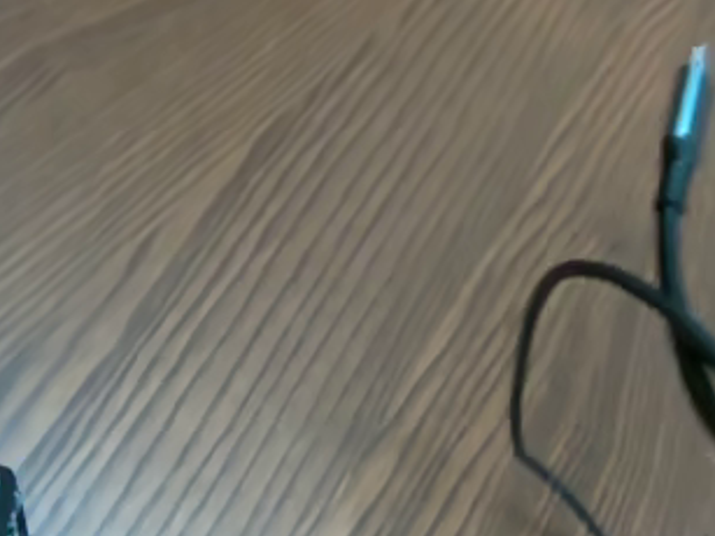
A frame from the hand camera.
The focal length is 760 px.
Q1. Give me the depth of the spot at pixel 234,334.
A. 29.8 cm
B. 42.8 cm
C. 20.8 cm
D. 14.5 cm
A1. A

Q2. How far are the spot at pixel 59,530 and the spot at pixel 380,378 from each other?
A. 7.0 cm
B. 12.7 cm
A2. B

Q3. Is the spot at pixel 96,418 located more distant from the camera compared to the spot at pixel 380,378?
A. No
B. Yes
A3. A

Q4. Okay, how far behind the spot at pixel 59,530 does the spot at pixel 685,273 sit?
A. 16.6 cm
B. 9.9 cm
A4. A

